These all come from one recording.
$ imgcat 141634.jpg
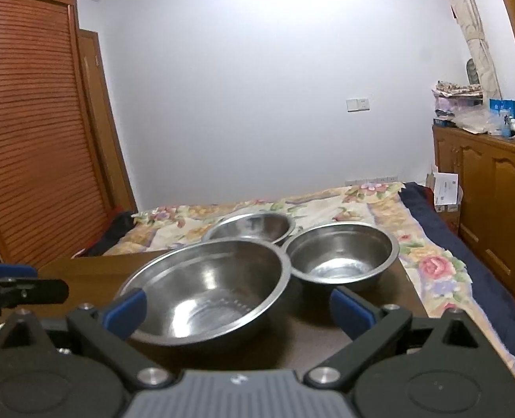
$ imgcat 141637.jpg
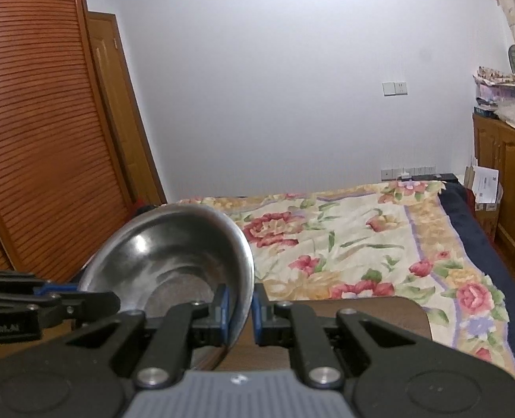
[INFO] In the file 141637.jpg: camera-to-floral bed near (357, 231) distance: 99 centimeters
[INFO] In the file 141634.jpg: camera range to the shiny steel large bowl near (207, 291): 32 centimeters
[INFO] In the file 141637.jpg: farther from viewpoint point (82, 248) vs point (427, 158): Point (427, 158)
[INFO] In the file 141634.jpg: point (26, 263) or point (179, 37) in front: Point (26, 263)
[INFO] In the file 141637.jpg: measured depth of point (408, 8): 141 centimeters
